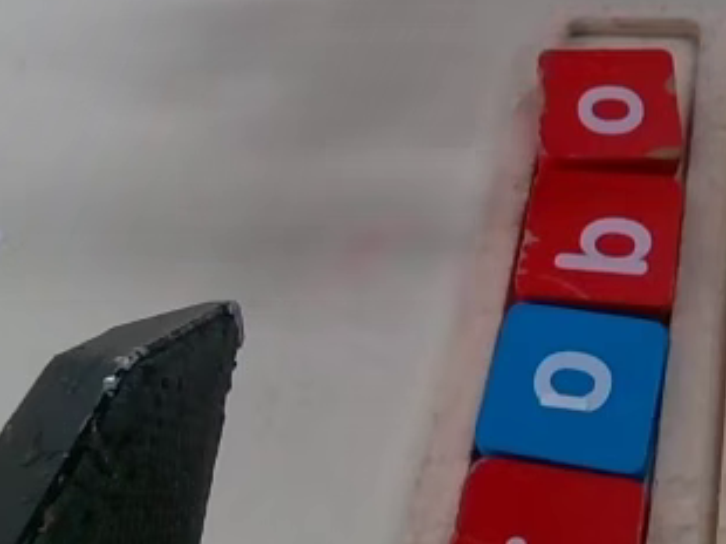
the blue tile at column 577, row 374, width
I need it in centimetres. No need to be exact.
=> 3 centimetres
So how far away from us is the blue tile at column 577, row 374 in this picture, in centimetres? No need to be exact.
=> 17 centimetres
